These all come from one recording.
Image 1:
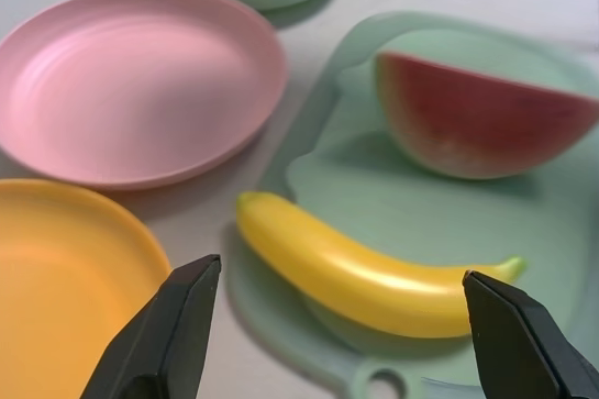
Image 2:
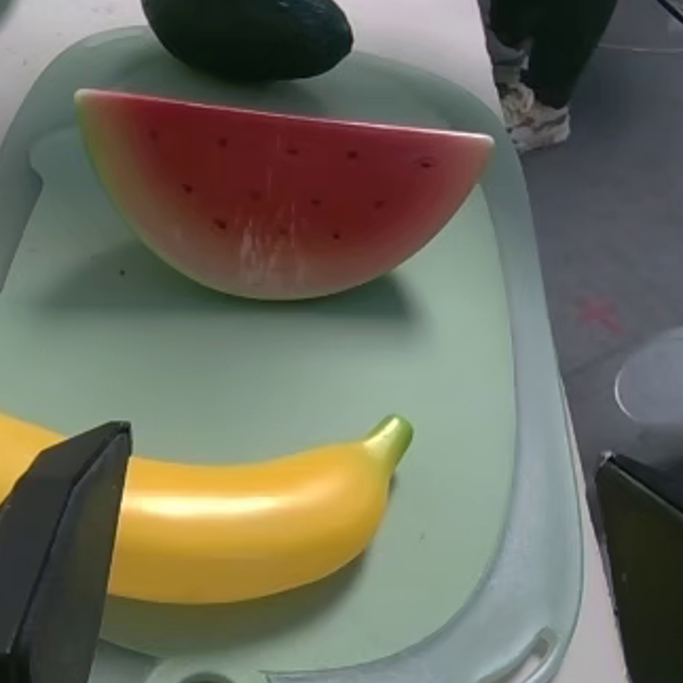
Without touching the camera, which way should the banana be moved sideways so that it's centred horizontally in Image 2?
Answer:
right
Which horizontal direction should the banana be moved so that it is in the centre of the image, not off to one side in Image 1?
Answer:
left
